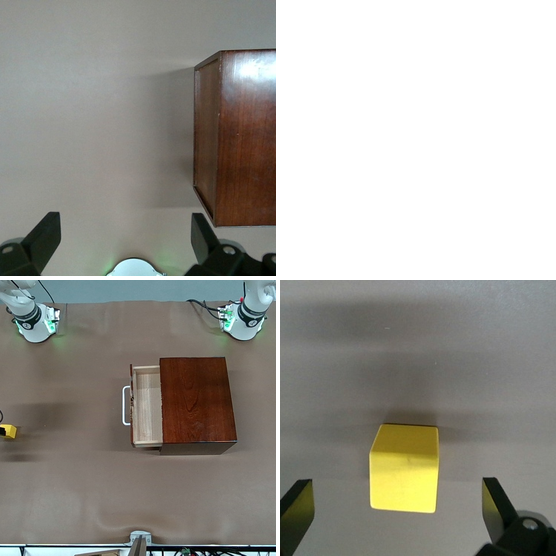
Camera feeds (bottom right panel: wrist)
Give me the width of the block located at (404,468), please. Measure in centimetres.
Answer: 4.9 centimetres.
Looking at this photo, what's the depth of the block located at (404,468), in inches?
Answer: 7.8 inches.
